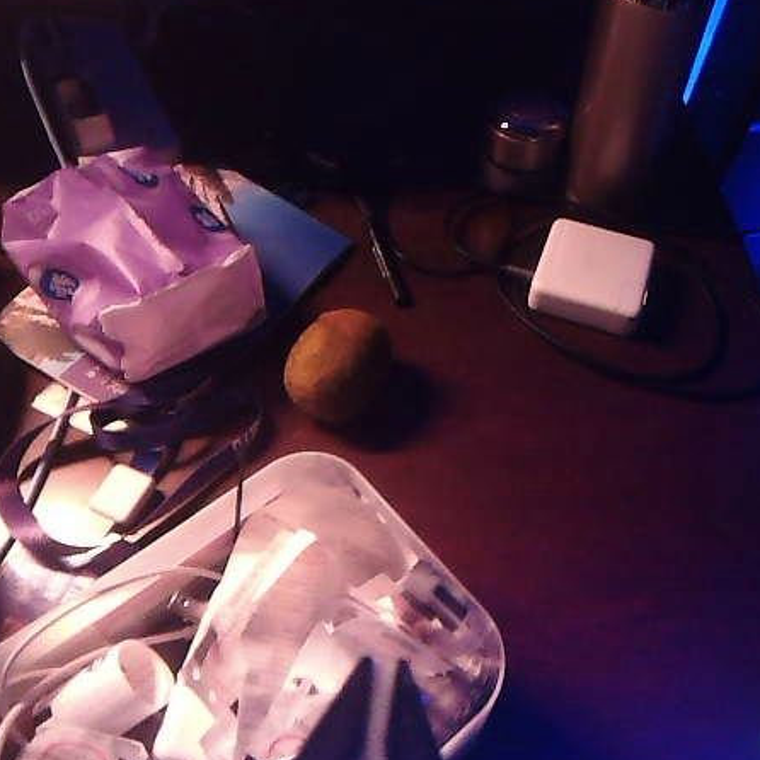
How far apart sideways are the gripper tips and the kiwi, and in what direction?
left: 64 mm

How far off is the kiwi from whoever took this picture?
449 mm

